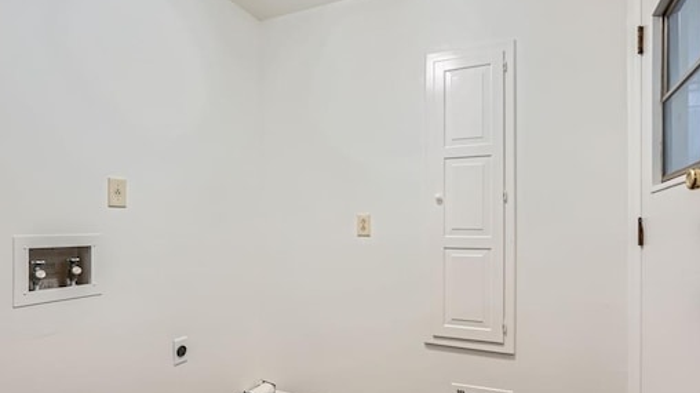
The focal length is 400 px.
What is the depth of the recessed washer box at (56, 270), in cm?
153.3
